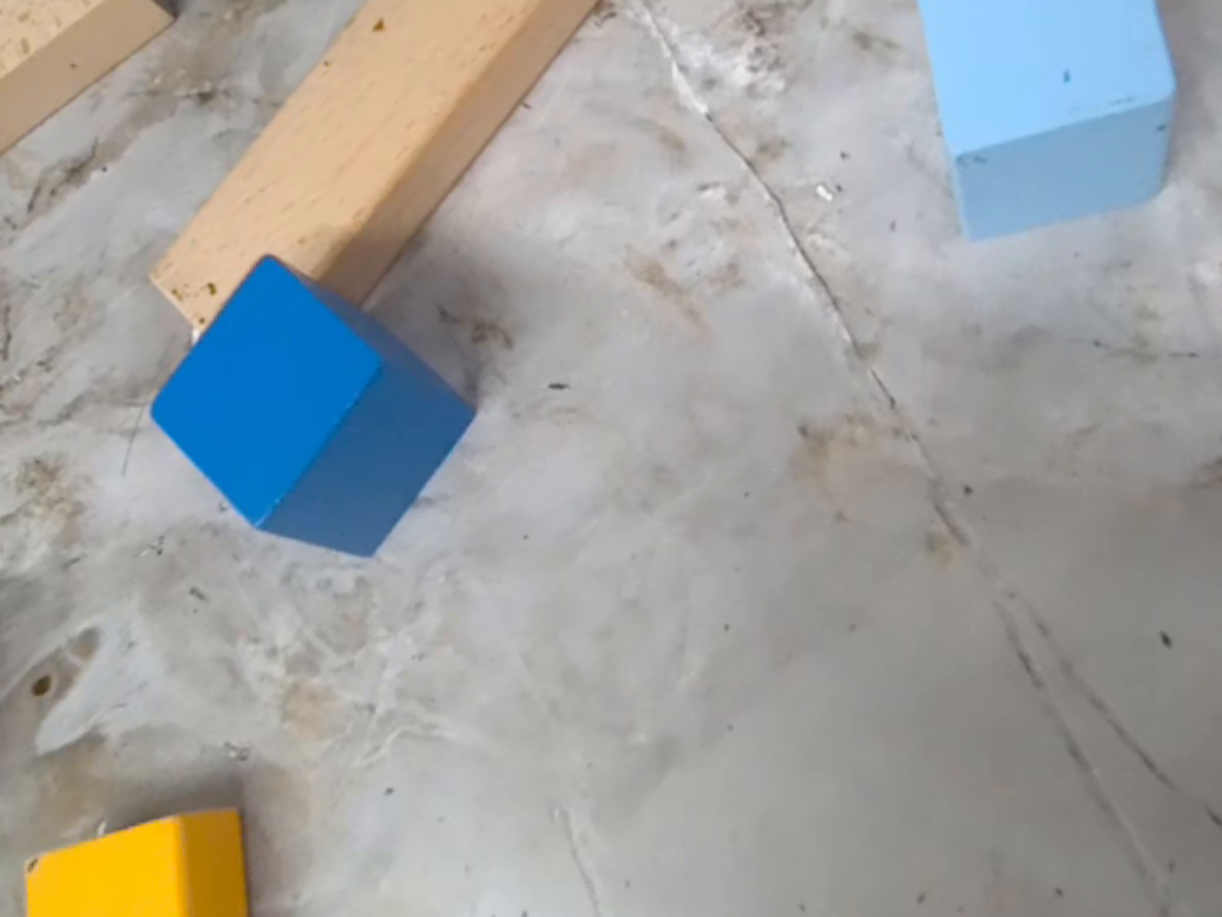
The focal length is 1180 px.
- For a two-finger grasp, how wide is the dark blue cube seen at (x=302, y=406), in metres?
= 0.040
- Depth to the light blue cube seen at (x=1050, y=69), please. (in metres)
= 0.153
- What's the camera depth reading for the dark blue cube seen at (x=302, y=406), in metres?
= 0.172
